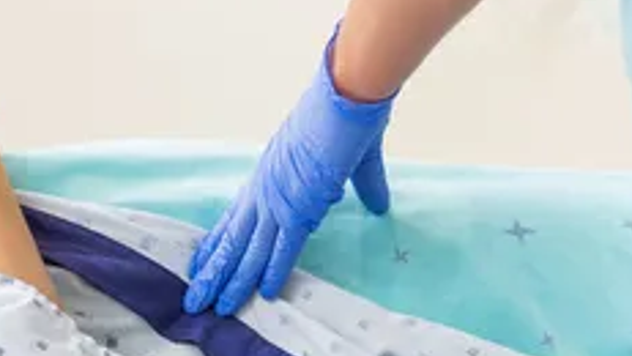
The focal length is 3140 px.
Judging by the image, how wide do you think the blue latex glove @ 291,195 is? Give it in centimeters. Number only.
11.5

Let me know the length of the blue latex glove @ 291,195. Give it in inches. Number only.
9.5

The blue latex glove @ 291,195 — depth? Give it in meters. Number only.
2.649

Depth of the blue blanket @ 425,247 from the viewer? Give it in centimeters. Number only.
283.8

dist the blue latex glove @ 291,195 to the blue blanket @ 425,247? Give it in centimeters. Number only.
22.8

